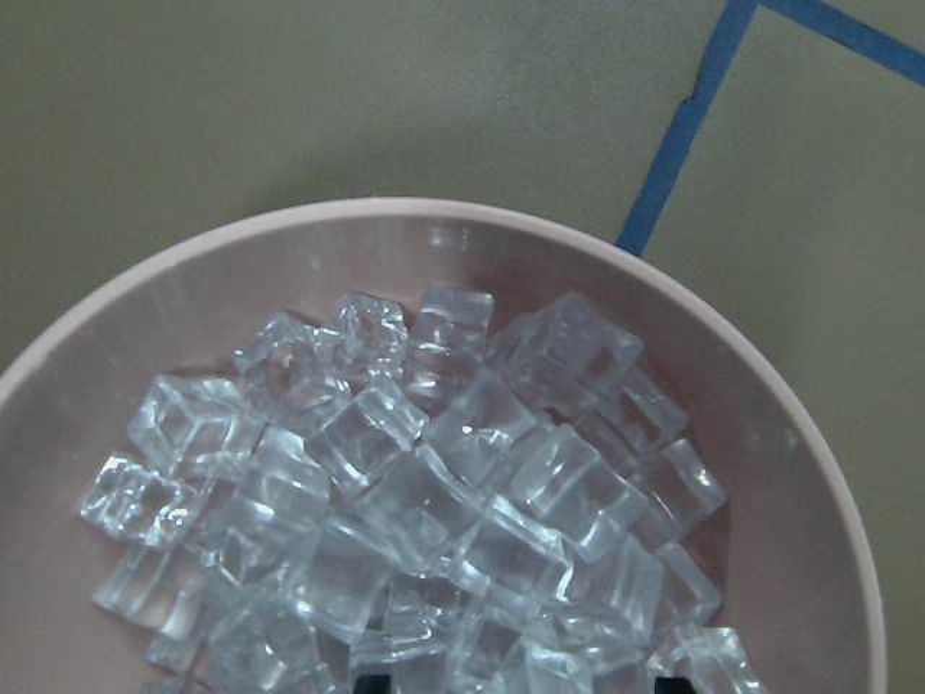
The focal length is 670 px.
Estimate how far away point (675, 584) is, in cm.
18.2
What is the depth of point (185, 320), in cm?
15.5
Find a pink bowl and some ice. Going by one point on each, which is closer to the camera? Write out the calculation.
Pink bowl: at (788, 553), depth ≈ 15.6 cm
Ice: at (362, 441), depth ≈ 17.7 cm
Depths: 15.6 < 17.7
Answer: pink bowl
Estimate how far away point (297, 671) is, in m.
0.172
